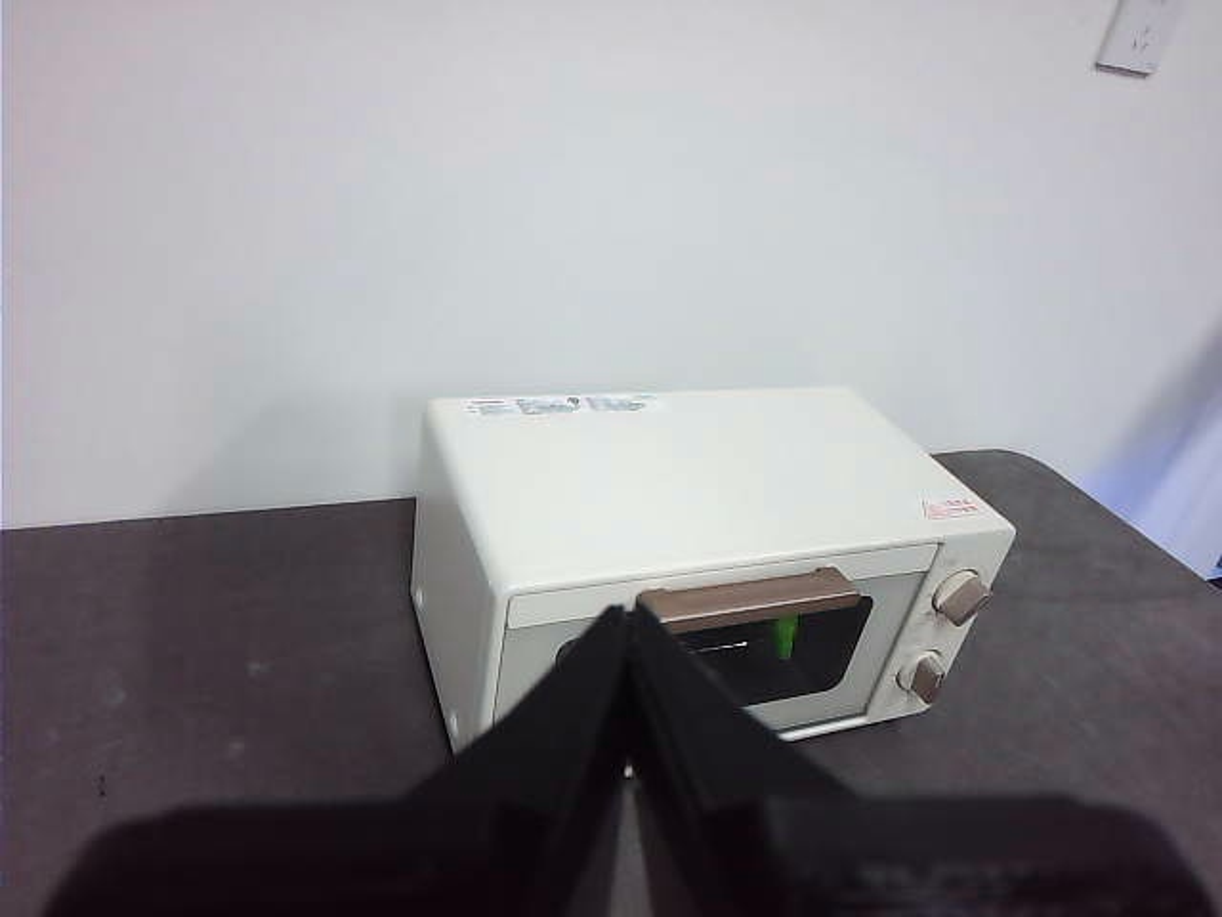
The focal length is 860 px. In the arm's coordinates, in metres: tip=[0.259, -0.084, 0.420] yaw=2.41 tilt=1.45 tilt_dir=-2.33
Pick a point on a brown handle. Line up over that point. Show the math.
Brown handle: at (760, 600)
Going straight down, the gripper lands: below the picture
Gap right in the picture ≈ 0.111 m
Gap up in the picture ≈ 0.303 m
Picture right, in the arm's axes = (cos(yaw), sin(yaw)) = (cos(2.41), sin(2.41)) = (-0.744, 0.668)
Picture up, in the arm's axes = (-sin(yaw), cos(yaw)) = (-0.668, -0.744)
Move = gap right × picture right + gap up × picture up = 0.111 × (-0.744, 0.668) + 0.303 × (-0.668, -0.744) = (-0.285, -0.151) m
New position = tip + move = (0.259, -0.084) + (-0.285, -0.151) = (-0.026, -0.235) m
Length of the move = √((-0.285)² + (-0.151)²) = 0.323 m
Already lined up (within 0.02 m)? 0.323 ≥ 0.02, so no
